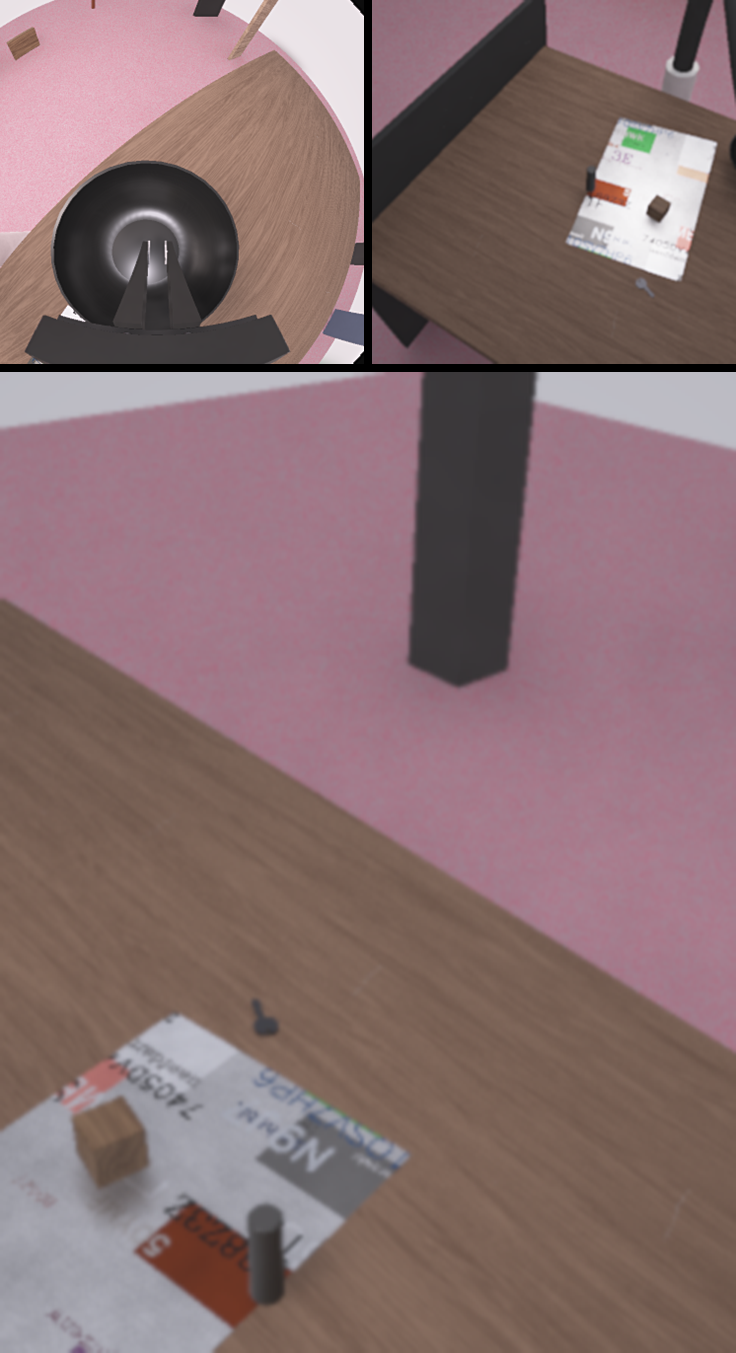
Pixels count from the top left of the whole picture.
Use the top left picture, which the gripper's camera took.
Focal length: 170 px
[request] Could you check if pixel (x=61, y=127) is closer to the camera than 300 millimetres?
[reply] Nope
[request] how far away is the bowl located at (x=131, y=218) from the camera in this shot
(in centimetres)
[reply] 18.2 centimetres
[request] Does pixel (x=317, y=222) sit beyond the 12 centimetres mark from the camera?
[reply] Yep
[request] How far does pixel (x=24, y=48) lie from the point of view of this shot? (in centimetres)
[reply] 65.8 centimetres
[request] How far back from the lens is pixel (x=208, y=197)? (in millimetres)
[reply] 182 millimetres
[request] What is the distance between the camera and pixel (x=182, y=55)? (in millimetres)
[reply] 1166 millimetres
